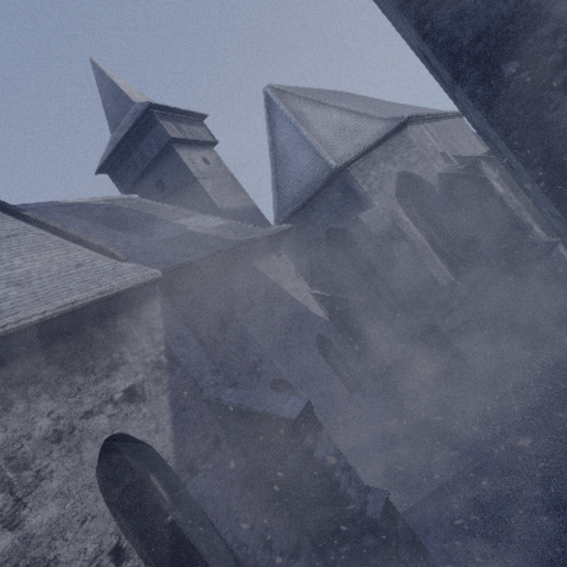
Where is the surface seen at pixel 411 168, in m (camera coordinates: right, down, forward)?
(3.81, -3.45, 12.28)

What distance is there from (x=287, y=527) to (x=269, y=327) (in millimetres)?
4469

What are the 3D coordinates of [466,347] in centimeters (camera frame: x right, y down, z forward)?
(474, 166, 1075)

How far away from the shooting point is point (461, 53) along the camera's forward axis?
206 inches

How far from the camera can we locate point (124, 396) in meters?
5.78

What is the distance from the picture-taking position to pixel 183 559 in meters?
5.48

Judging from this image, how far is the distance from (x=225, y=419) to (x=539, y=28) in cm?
678

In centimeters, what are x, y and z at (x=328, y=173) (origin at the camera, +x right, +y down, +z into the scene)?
(131, -325, 1207)

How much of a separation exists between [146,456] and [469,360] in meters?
8.43

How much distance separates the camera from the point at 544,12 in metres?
4.81

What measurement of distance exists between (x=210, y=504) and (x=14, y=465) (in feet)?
8.61

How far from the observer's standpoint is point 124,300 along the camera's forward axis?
6742 mm

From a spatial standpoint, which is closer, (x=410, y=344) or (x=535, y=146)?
(x=535, y=146)

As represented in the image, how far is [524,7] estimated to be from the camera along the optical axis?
4.87 m

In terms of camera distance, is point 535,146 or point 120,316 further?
point 120,316

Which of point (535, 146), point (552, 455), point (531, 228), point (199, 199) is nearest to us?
point (535, 146)

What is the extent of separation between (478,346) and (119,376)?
347 inches

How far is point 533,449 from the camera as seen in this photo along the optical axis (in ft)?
26.7

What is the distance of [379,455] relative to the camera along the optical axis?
10.4 m

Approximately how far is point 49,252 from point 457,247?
432 inches

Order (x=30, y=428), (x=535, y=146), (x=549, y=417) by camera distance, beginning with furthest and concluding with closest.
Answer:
(x=549, y=417)
(x=535, y=146)
(x=30, y=428)

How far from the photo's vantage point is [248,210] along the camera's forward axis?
19.4 m

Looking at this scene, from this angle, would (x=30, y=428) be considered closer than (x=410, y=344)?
Yes
